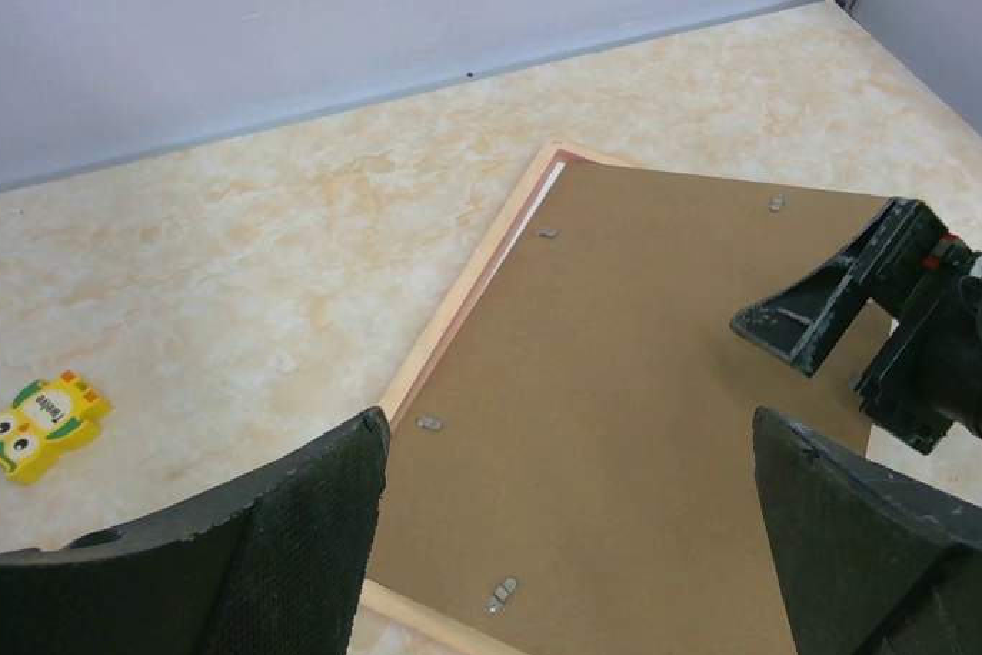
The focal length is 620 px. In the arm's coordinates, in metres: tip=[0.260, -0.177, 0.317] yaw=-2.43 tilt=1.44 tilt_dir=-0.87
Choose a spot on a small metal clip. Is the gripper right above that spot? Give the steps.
Small metal clip: at (505, 589)
Spot straight below the gripper: (527, 616)
Gap right in the picture ≈ -0.015 m
Gap up in the picture ≈ 0.015 m
Picture right, in the arm's axes = (cos(yaw), sin(yaw)) = (cos(-2.43), sin(-2.43)) = (-0.757, -0.653)
Picture up, in the arm's axes = (-sin(yaw), cos(yaw)) = (0.653, -0.757)
Move = gap right × picture right + gap up × picture up = -0.015 × (-0.757, -0.653) + 0.015 × (0.653, -0.757) = (0.021, -0.002) m
Target = tip + move = (0.260, -0.177) + (0.021, -0.002) = (0.281, -0.179) m
Length of the move = √(0.021² + (-0.002)²) = 0.021 m
Lined up (within 0.02 m)? 0.021 ≥ 0.02, so no
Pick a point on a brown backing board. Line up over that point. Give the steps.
Brown backing board: at (576, 489)
Spot straight below the gripper: (527, 616)
Gap right in the picture ≈ 0.030 m
Gap up in the picture ≈ 0.080 m
Picture right, in the arm's axes = (cos(yaw), sin(yaw)) = (cos(-2.43), sin(-2.43)) = (-0.757, -0.653)
Picture up, in the arm's axes = (-sin(yaw), cos(yaw)) = (0.653, -0.757)
Move = gap right × picture right + gap up × picture up = 0.030 × (-0.757, -0.653) + 0.080 × (0.653, -0.757) = (0.030, -0.080) m
Target = tip + move = (0.260, -0.177) + (0.030, -0.080) = (0.290, -0.257) m
Length of the move = √(0.030² + (-0.080)²) = 0.085 m
Lined up before the move (within 0.02 m)? 0.085 ≥ 0.02, so no
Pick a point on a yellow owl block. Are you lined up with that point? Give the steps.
Yellow owl block: at (46, 425)
Spot straight below the gripper: (527, 616)
Gap right in the picture ≈ -0.330 m
Gap up in the picture ≈ 0.110 m
Picture right, in the arm's axes = (cos(yaw), sin(yaw)) = (cos(-2.43), sin(-2.43)) = (-0.757, -0.653)
Picture up, in the arm's axes = (-sin(yaw), cos(yaw)) = (0.653, -0.757)
Move = gap right × picture right + gap up × picture up = -0.330 × (-0.757, -0.653) + 0.110 × (0.653, -0.757) = (0.322, 0.132) m
Target = tip + move = (0.260, -0.177) + (0.322, 0.132) = (0.582, -0.045) m
Length of the move = √(0.322² + 0.132²) = 0.348 m
Lined up (within 0.02 m)? 0.348 ≥ 0.02, so no
